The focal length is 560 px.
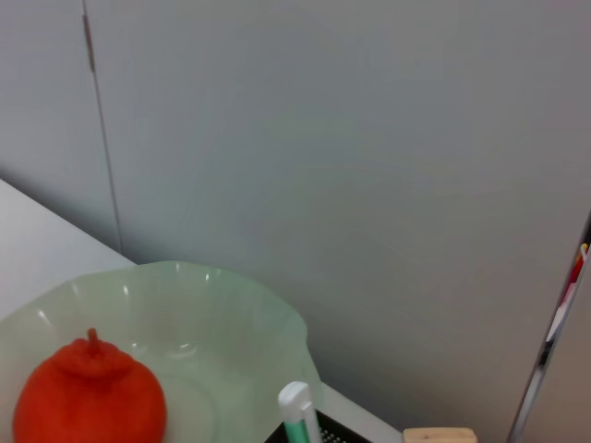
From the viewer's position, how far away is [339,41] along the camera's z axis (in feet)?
1.06

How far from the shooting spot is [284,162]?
1.275 ft

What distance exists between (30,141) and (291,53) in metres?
0.38

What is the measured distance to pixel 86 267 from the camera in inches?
20.21

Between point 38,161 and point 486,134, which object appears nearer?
point 486,134

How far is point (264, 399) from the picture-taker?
14.39 inches

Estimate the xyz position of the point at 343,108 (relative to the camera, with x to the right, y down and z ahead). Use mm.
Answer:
(25, -70, 342)

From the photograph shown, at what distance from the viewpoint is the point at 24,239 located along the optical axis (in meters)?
0.55

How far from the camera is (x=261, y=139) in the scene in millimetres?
393

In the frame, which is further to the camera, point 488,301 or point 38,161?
point 38,161

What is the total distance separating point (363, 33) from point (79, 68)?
0.938 ft

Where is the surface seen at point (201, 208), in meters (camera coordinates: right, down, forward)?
(-0.083, -0.012, 0.466)

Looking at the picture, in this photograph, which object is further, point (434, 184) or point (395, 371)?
point (395, 371)

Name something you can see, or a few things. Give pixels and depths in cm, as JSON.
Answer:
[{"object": "plate", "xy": [232, 323], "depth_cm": 41.0}]

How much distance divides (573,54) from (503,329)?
16.3 cm

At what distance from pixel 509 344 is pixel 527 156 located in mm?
121

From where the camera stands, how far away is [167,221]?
1.656ft

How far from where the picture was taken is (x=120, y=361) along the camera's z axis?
0.33 m
